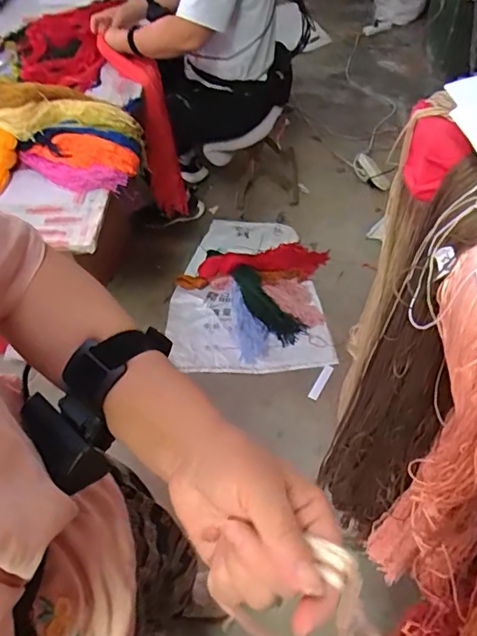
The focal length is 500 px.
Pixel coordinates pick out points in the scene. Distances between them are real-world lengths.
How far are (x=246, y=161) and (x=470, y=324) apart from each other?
171.4cm

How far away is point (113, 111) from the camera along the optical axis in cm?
115.9

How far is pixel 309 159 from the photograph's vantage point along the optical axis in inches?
83.27

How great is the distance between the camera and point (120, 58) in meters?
1.320

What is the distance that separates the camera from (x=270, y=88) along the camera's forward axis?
1521mm

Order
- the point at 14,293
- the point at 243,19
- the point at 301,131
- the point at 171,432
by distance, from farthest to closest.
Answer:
the point at 301,131
the point at 243,19
the point at 14,293
the point at 171,432

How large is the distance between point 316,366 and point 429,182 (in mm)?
1127

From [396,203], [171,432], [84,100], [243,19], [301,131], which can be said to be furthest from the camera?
[301,131]

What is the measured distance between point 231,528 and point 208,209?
1.767 m

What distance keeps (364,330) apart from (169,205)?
1224 mm

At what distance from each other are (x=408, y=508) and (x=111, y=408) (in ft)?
1.426

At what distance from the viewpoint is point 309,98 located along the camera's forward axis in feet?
7.650

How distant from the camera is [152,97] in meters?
1.404

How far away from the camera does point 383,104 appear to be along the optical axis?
249.8 centimetres

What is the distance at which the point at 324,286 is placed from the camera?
1683mm

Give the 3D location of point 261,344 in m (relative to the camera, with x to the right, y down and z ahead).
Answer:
(0.070, 0.083, 1.541)

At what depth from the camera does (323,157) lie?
6.984ft

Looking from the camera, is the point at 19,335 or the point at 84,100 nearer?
the point at 19,335

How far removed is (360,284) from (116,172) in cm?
91.7

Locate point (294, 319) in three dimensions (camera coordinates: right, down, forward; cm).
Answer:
(17.4, 0.5, 154.0)

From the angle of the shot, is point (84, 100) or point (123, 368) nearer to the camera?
point (123, 368)

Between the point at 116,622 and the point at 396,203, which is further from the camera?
the point at 396,203

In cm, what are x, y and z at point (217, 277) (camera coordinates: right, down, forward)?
(-6.8, -13.2, 164.4)
